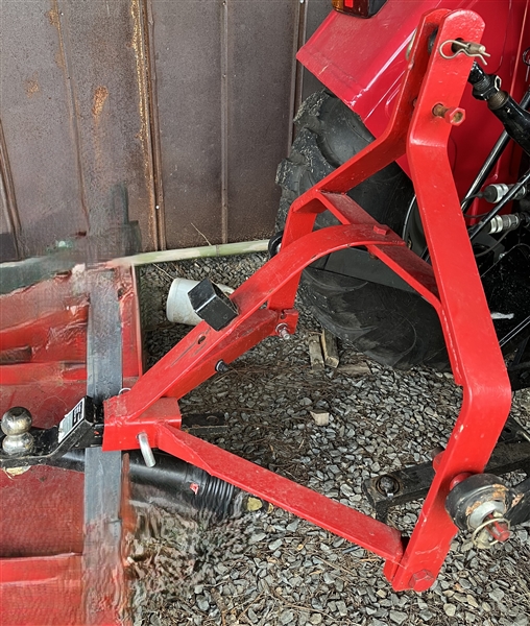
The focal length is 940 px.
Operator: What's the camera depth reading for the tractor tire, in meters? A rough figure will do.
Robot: 1.9
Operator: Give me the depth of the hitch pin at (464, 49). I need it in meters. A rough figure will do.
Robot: 1.4
